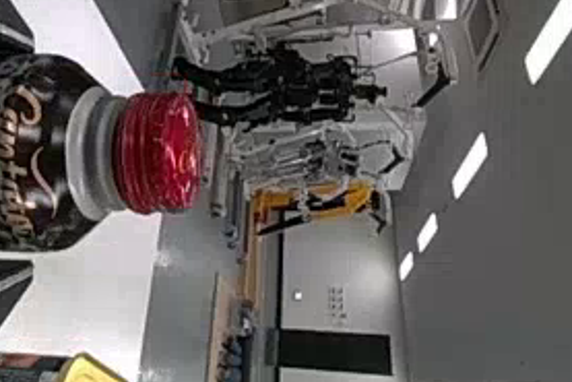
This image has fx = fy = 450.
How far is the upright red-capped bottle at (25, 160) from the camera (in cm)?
14.3
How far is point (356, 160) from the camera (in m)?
3.69
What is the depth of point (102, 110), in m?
0.14
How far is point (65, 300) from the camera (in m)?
0.32
